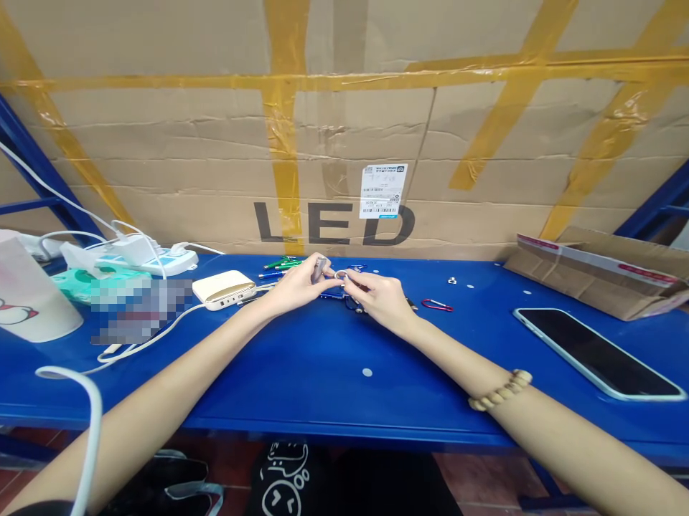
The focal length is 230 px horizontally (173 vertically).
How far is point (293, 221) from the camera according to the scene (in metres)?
0.476

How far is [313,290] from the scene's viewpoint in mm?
283

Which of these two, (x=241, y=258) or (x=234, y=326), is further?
(x=241, y=258)

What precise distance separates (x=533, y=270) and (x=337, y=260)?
0.380 meters

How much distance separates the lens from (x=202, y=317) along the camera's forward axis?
1.053 feet

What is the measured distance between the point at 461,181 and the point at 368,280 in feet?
1.003

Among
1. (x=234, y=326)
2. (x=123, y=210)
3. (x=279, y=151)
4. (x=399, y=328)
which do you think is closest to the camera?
(x=234, y=326)

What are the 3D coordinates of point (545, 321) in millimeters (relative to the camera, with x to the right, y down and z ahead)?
(346, 145, 434)

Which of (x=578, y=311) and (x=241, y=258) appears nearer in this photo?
(x=578, y=311)

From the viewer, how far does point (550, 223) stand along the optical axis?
50.4 centimetres

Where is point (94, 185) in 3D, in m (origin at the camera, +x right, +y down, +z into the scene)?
(-0.480, -0.186, 0.386)

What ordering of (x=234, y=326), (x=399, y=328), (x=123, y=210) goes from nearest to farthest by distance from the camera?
(x=234, y=326)
(x=399, y=328)
(x=123, y=210)

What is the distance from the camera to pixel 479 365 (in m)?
0.238

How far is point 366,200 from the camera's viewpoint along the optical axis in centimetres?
44.7

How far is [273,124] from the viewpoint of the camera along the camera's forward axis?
351 millimetres

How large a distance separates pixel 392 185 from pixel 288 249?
28.0cm

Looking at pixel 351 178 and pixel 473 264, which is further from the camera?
pixel 473 264

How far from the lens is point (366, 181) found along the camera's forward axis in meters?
0.420

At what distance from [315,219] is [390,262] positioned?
0.210 m

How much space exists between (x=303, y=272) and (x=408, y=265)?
0.304 meters

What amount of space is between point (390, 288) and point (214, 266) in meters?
0.449

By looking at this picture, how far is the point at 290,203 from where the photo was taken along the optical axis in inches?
17.68

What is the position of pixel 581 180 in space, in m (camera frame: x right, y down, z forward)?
(0.407, -0.178, 0.441)
